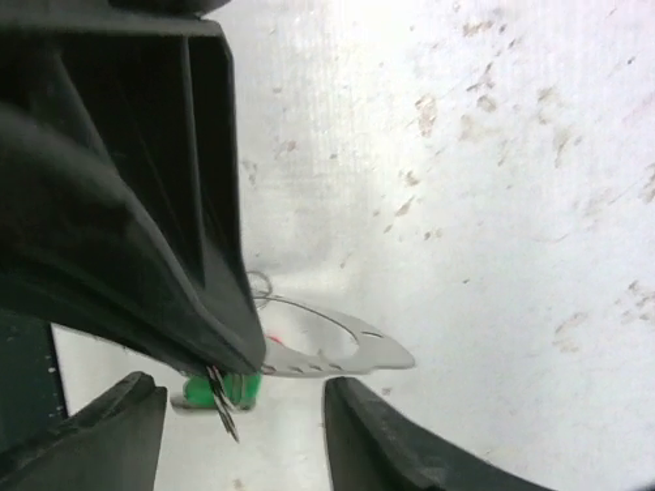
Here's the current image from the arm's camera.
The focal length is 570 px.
Operator: gripper has to go left to reach the curved silver plate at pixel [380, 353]?
Robot: No
